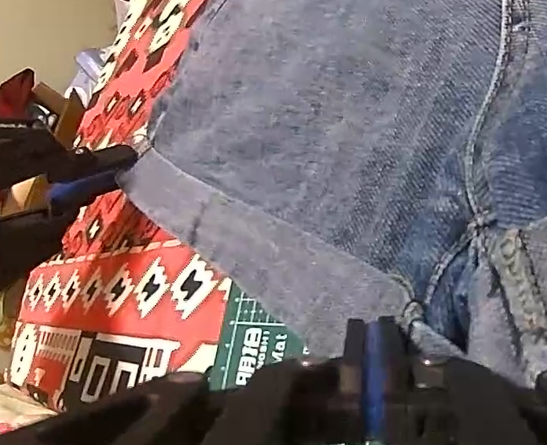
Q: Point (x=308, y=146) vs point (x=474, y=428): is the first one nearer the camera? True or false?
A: false
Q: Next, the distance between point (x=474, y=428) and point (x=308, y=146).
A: 0.171m
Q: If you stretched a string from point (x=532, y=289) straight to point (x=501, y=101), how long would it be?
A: 0.066m
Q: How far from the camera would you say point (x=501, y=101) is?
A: 0.160m
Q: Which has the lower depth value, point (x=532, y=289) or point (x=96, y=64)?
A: point (x=532, y=289)
